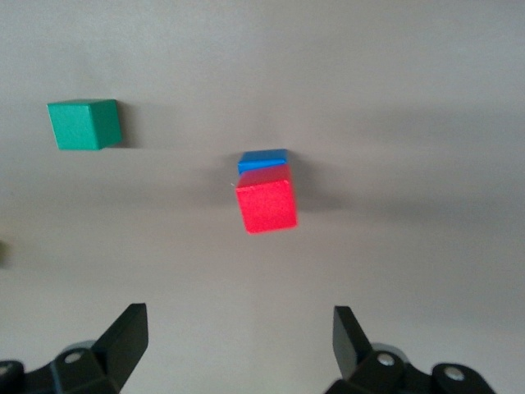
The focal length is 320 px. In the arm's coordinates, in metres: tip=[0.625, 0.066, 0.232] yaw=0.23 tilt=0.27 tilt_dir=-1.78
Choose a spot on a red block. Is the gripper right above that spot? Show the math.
Red block: at (265, 189)
Spot straight below the gripper: (267, 214)
Error right in the picture ≈ -0.002 m
Error up in the picture ≈ 0.024 m
Picture right, in the arm's axes = (cos(yaw), sin(yaw)) = (cos(0.23), sin(0.23)) = (0.974, 0.228)
Picture up, in the arm's axes = (-sin(yaw), cos(yaw)) = (-0.228, 0.974)
Move = error right × picture right + error up × picture up = -0.002 × (0.974, 0.228) + 0.024 × (-0.228, 0.974) = (-0.007, 0.023) m
New position = tip + move = (0.625, 0.066) + (-0.007, 0.023) = (0.618, 0.089) m
Distance to move = √((-0.007)² + 0.023²) = 0.024 m
Lined up (within 0.02 m)? 0.024 ≥ 0.02, so no
